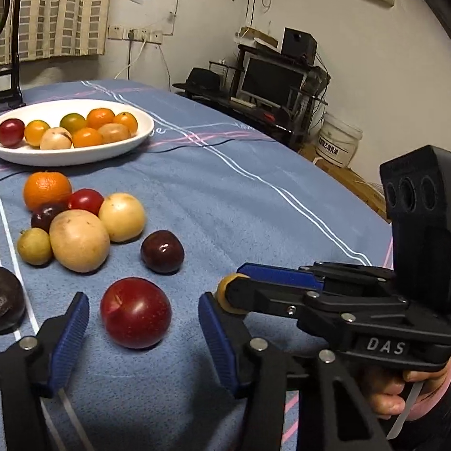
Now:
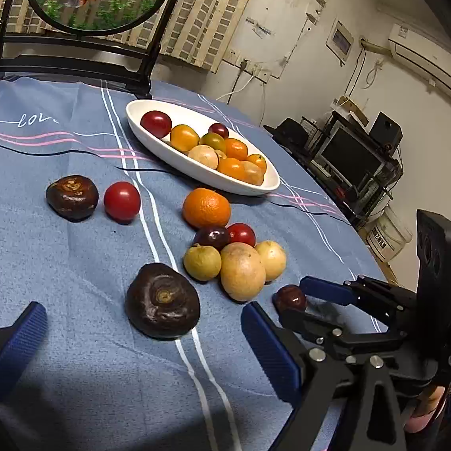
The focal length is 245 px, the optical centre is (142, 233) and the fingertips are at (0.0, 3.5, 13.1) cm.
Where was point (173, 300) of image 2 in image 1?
out of view
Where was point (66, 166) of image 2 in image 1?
out of view
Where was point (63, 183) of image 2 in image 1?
out of view
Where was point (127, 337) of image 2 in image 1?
out of view
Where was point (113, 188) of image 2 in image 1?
out of view
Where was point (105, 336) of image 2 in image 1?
out of view
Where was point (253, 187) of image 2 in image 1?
[111, 146]
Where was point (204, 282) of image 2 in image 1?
[42, 265]
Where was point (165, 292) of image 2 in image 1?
out of view
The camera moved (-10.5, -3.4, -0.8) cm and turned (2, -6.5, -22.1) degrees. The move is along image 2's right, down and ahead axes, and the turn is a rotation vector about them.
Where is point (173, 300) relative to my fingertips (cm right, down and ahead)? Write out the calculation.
Same point in image 1: out of view, so can't triangulate
Depth by eye ~ 13.9 cm
Right of the camera ~ 1.8 cm
Down from the camera ~ 4.0 cm
Offset = (right, down, depth) - fingertips = (1.8, 4.0, 13.9) - (0.0, 3.5, 13.1) = (1.8, 0.5, 0.8) cm
Would the fingertips close on that exact spot? maybe
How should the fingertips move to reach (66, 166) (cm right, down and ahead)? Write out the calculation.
Same point in image 1: out of view, so can't triangulate
Depth by eye ~ 22.7 cm
Right of the camera ~ -7.6 cm
Down from the camera ~ -6.6 cm
Offset = (right, down, depth) - fingertips = (-7.6, -6.6, 22.7) - (0.0, 3.5, 13.1) = (-7.6, -10.1, 9.6) cm
Would the fingertips close on that exact spot? no
